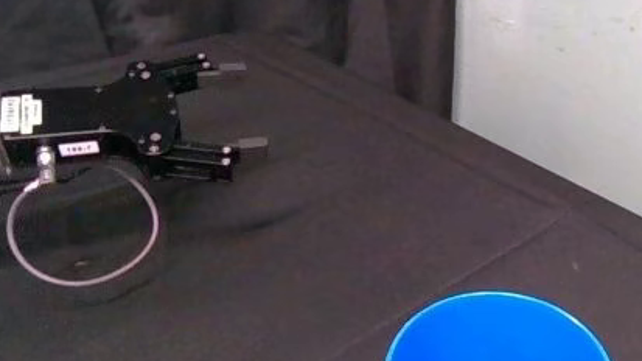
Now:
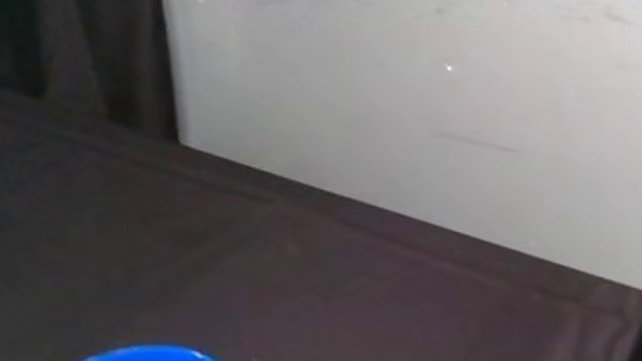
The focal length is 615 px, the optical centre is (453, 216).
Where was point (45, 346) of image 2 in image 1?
[355, 333]
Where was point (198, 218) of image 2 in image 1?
[484, 217]
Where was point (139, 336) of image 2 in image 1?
hidden
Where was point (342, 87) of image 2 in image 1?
[623, 74]
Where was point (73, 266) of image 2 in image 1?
[376, 253]
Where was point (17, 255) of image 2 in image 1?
[332, 234]
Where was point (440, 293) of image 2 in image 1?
out of view
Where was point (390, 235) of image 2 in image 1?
out of view
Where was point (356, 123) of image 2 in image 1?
[632, 113]
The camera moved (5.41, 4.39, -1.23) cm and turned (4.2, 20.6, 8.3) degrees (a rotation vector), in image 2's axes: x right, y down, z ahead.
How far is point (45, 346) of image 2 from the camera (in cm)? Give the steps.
Match in image 1: (355, 333)
Lens distortion: small
Without the rotation = (355, 333) rotated by (-4.2, -20.6, -8.3) degrees = (125, 432)
Parallax in y = 432 - 346 = 86 px
Pixels from centre = 432 - 216 = 216 px
Depth = (focal length * move down - pixels from centre * move ahead) / parallax = (615 * 4.39 - 216 * (-1.23)) / 86 = (2699.85 - (-265.68)) / 86 = 2965.53 / 86 = 34.5 cm
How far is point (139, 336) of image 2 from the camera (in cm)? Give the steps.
Match in image 1: hidden, so can't triangulate
Depth by eye ~ 36.1 cm
